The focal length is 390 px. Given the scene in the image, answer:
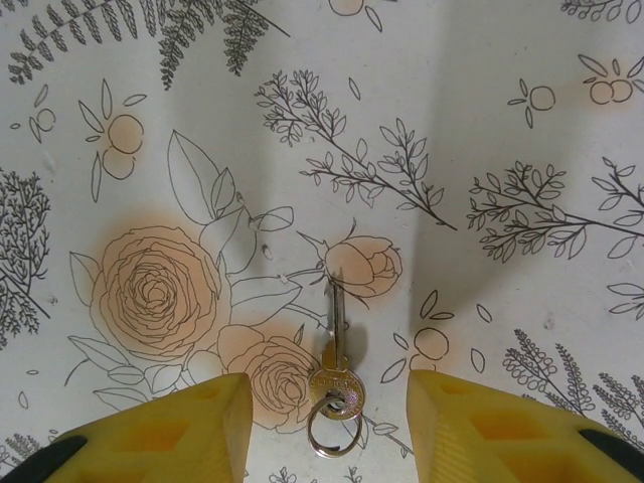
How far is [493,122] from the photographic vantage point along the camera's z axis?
0.093 m

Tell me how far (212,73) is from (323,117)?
1.23 inches

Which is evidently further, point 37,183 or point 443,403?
point 37,183

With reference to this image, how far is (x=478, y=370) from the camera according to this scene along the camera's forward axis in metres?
0.098

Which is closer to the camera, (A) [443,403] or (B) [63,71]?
(A) [443,403]

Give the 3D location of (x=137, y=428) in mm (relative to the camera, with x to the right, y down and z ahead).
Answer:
(-33, 33, 68)

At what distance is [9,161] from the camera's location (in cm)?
11.1

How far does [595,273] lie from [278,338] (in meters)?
0.080

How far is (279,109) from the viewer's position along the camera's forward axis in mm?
99

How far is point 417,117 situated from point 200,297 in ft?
0.239

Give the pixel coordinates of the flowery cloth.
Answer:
(503, 121)

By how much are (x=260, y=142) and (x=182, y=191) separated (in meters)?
0.025

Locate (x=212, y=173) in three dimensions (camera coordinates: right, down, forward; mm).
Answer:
(-29, -18, 103)

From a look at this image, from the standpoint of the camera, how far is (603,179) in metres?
0.090

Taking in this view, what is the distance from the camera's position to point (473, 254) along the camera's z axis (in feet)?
0.314

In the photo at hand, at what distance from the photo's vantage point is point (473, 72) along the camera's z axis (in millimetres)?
92

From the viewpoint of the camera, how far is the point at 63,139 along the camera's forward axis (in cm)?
10.8

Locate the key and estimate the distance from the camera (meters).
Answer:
(337, 347), 0.102 meters
